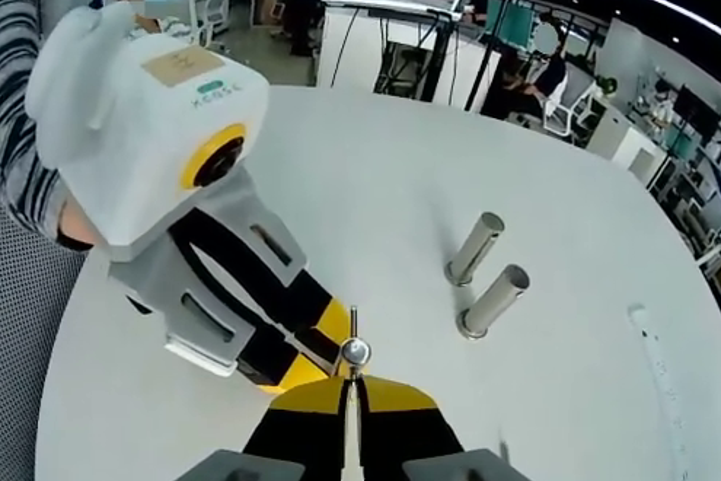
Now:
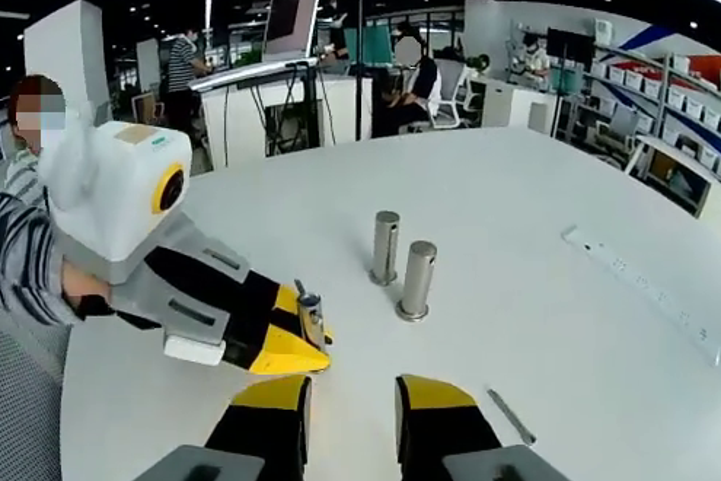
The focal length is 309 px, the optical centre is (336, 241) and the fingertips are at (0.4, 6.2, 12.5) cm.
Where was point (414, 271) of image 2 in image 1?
[496, 294]
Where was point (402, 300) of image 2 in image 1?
[467, 312]
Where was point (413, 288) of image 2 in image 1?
[485, 308]
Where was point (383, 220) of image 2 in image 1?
[487, 224]
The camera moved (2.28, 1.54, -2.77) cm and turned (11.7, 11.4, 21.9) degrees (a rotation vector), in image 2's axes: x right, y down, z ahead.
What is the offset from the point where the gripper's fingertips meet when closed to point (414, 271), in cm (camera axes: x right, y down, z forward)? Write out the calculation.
Match in image 1: (496, 294)
Lens distortion: too large to triangulate
Depth ~ 21.3 cm
Right of the camera = (x - centre x) * depth / focal length = (414 - 336) * 21.3 / 309 = 5.4 cm
Down from the camera = (y - centre y) * depth / focal length = (271 - 241) * 21.3 / 309 = 2.1 cm
Offset = (right, down, depth) - fingertips = (5.4, 2.1, 21.3) - (0.4, 6.2, 12.5) = (5.0, -4.1, 8.8) cm
If I closed now, would that point be between the fingertips? no
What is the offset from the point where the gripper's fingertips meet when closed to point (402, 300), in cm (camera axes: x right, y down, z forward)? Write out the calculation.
Match in image 1: (467, 312)
Lens distortion: too large to triangulate
Depth ~ 23.9 cm
Right of the camera ~ 5.3 cm
Down from the camera ~ 4.7 cm
Offset = (right, down, depth) - fingertips = (5.3, 4.7, 23.9) - (0.4, 6.2, 12.5) = (4.9, -1.5, 11.4) cm
If I closed now, would that point be between the fingertips? no
